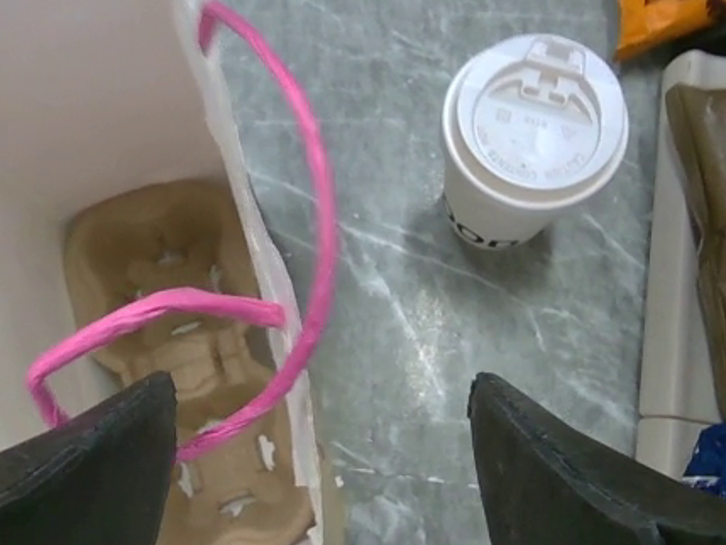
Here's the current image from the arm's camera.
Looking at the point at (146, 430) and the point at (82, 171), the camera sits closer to the point at (146, 430).
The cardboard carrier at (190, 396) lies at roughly 36.8 cm from the camera.
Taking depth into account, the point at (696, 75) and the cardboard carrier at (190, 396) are 36.2 cm apart.
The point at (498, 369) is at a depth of 40.2 cm.
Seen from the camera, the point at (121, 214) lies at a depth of 38.3 cm.
